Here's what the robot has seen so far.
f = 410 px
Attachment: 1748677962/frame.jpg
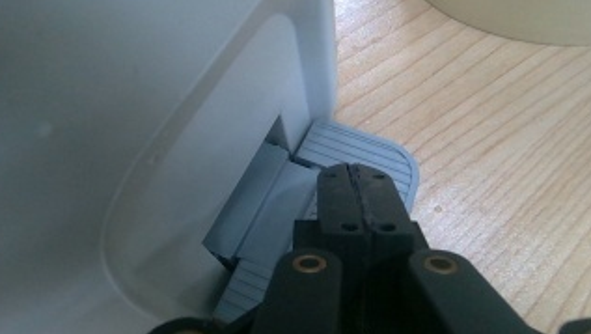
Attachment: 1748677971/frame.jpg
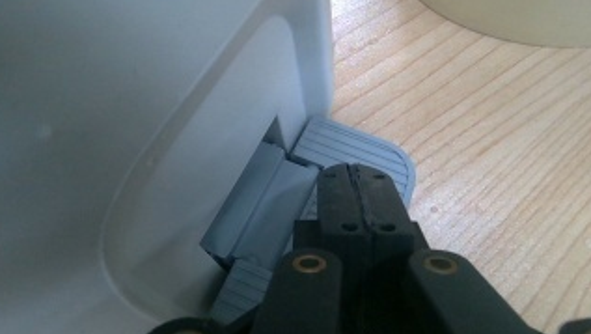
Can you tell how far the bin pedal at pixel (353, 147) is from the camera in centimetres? 11.7 cm
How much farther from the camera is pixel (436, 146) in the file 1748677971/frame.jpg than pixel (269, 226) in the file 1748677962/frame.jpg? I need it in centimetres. 3.6 cm
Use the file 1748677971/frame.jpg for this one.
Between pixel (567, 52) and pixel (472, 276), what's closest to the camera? pixel (472, 276)
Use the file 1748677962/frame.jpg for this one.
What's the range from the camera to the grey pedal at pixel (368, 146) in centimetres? 12.6 cm
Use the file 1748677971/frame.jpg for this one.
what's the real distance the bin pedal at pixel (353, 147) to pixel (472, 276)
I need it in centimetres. 5.8 cm
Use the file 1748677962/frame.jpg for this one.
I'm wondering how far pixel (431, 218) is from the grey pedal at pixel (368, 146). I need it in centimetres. 3.0 cm
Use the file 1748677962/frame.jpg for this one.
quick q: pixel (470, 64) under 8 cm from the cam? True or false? false
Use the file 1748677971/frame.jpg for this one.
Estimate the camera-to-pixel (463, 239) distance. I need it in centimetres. 12.1 cm
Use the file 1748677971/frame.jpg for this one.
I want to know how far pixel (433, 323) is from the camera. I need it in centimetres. 5.9 cm
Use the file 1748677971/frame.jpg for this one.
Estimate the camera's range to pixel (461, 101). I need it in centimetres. 14.6 cm
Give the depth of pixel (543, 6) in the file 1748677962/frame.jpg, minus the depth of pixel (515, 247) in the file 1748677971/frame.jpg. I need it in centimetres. 2.2 cm
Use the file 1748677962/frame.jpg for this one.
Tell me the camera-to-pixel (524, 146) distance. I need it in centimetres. 13.3 cm
